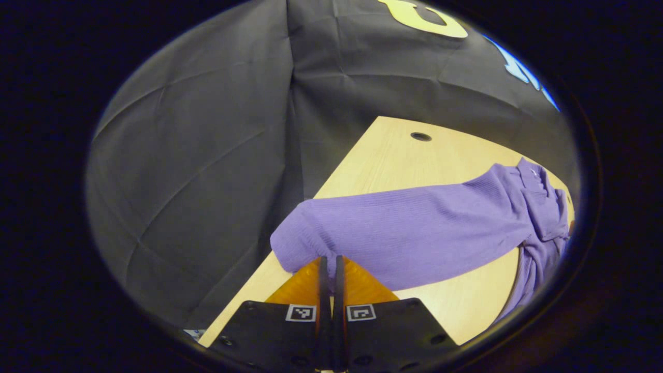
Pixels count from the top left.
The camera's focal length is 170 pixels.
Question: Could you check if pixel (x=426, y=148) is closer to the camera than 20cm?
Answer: No.

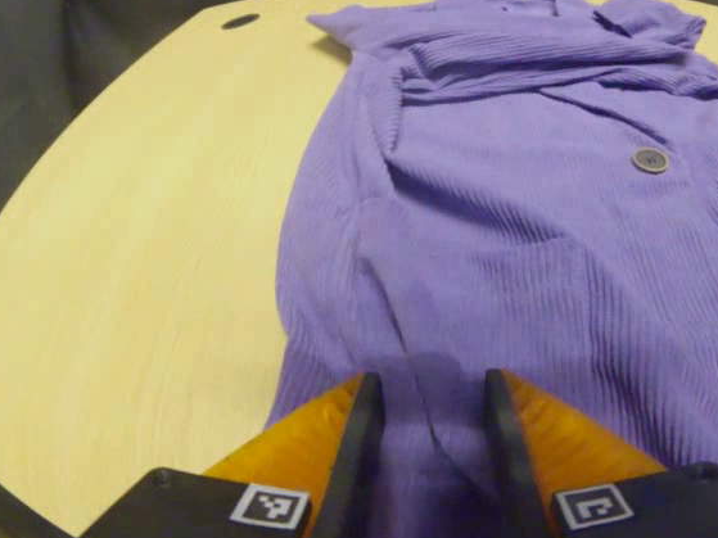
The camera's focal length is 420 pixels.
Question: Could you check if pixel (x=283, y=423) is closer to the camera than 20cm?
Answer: Yes.

